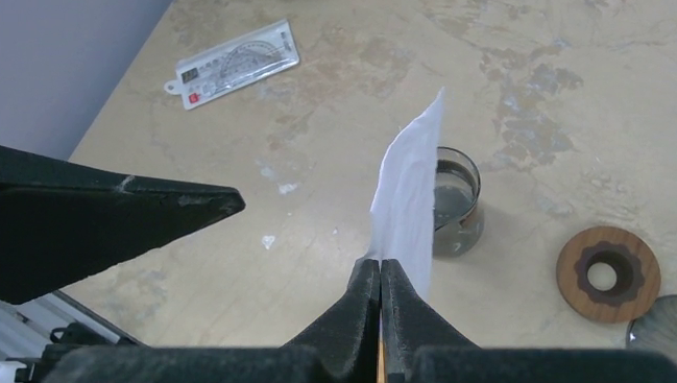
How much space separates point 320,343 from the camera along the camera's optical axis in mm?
79

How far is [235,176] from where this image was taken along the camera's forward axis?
0.608 meters

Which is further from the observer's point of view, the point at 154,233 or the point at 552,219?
the point at 552,219

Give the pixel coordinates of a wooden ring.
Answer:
[606, 272]

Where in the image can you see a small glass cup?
(455, 215)

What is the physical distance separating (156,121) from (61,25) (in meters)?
0.166

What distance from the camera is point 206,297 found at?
56.4 centimetres

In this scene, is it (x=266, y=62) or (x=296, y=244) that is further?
(x=266, y=62)

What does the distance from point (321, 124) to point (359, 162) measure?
7.5cm

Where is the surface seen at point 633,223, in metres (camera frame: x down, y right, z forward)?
(0.034, 0.323, 0.462)

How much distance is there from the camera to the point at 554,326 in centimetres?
45.0

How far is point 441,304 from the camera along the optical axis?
489 mm

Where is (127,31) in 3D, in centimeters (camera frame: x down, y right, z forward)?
(-23.9, -31.5, 73.2)

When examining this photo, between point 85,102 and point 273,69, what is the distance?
29.5 cm

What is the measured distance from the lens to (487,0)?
1.959 feet

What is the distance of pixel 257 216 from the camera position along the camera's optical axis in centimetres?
58.1

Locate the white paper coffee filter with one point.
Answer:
(408, 187)

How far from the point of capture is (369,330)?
8.8cm

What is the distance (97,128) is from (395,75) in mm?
435

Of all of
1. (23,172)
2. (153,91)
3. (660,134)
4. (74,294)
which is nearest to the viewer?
(23,172)
